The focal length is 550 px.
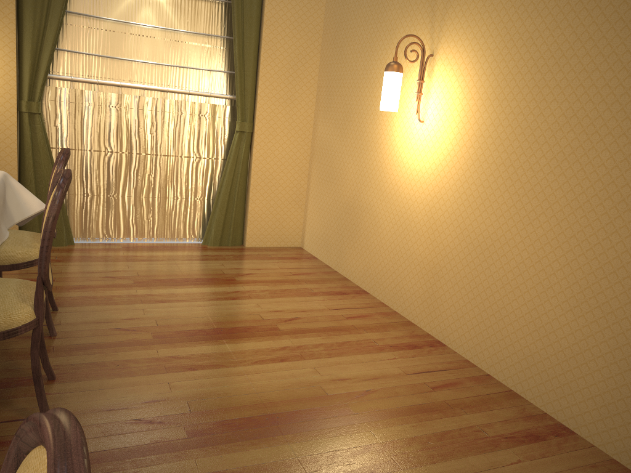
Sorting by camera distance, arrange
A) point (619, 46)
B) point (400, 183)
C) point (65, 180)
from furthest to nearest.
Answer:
point (400, 183), point (619, 46), point (65, 180)

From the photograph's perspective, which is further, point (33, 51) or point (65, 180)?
point (33, 51)

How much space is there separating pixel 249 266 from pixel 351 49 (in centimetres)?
193

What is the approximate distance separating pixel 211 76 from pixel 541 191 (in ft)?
10.5

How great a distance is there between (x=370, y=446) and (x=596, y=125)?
1.65 m

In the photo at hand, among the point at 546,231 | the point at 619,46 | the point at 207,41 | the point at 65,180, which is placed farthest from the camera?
the point at 207,41

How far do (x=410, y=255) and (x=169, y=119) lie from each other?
2.45 m

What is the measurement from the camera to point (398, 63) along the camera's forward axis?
129 inches

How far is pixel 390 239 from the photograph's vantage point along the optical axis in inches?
150

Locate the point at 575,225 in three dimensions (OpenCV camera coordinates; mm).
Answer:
(1162, -51, 2438)

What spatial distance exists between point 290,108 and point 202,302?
7.10 ft

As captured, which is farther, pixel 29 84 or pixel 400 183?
pixel 29 84

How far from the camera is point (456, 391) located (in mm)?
2698

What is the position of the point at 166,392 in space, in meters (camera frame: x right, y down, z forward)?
(-0.65, 0.68, 2.40)

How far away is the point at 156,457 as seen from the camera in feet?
6.43

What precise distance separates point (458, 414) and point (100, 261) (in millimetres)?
2900

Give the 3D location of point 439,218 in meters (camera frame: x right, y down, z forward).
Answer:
(0.75, -0.11, 3.33)

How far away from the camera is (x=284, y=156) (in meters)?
5.00

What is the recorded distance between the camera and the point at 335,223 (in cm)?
461

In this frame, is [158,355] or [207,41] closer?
[158,355]

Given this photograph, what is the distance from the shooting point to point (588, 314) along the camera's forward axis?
2379 mm

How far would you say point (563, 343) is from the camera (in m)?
2.49

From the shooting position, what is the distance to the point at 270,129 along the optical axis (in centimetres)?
489
